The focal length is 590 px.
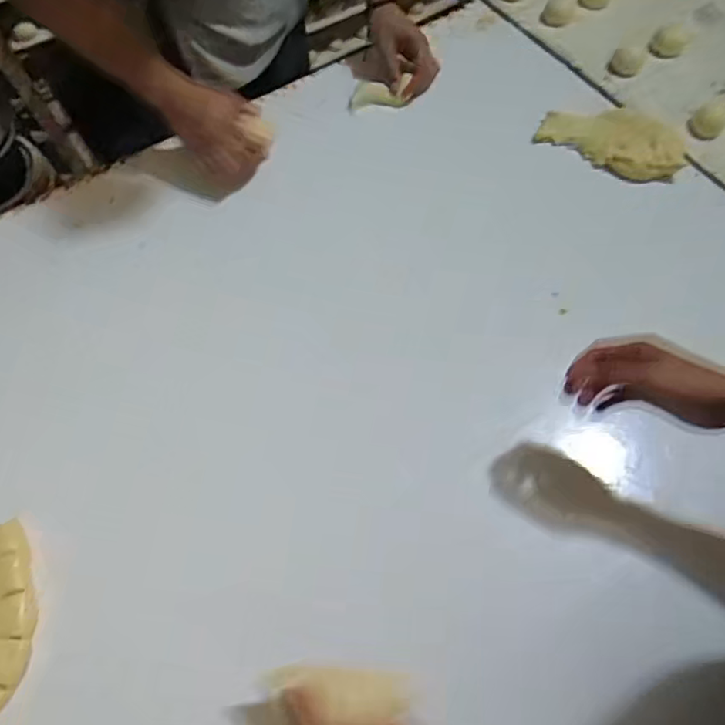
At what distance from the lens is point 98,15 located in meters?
0.80

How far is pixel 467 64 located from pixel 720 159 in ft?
1.26

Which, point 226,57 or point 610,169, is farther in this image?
point 226,57

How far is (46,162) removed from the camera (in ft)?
4.92

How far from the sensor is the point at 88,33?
2.672ft

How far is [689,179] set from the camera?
31.12 inches

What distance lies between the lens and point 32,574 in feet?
1.90

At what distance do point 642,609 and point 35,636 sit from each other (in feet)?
1.99

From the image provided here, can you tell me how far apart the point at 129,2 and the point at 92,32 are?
0.229ft

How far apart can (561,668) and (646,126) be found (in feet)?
2.29

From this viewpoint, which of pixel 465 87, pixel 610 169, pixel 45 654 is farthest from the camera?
pixel 465 87

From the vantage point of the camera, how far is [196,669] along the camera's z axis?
0.57 meters

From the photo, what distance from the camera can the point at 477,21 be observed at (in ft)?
3.23

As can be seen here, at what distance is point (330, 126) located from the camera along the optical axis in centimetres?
88.3

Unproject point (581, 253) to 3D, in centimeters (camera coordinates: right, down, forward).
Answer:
(32.3, -16.1, 86.9)

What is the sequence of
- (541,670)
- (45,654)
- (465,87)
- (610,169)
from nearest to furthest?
(45,654), (541,670), (610,169), (465,87)

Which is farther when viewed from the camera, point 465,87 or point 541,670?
point 465,87

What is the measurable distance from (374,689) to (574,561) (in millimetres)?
286

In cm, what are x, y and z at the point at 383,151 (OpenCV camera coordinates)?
(3.2, -32.3, 90.2)

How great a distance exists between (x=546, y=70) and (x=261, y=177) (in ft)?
1.51

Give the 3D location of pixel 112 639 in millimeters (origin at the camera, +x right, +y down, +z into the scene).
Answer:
(-240, 266, 565)

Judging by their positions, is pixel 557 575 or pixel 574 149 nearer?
pixel 557 575

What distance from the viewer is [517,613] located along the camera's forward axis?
0.63m
